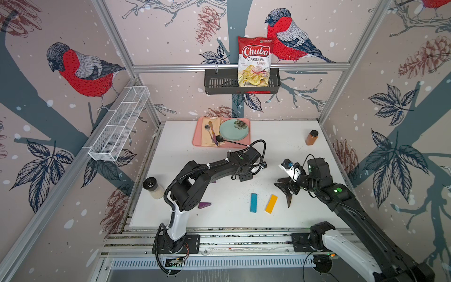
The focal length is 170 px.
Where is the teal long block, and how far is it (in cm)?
(254, 196), 87.9 cm
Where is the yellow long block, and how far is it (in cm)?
(270, 206), 85.6 cm
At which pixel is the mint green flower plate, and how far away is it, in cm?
(233, 129), 116.3 cm
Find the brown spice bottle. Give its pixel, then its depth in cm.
(311, 138), 103.9 cm
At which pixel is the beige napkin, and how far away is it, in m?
(211, 127), 1.183 m
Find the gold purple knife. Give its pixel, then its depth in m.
(211, 122), 1.220 m
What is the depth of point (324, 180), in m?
0.58
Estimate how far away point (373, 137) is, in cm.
82.1
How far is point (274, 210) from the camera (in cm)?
83.7
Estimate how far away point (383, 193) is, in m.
0.78
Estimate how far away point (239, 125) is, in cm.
118.8
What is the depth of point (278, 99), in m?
1.16
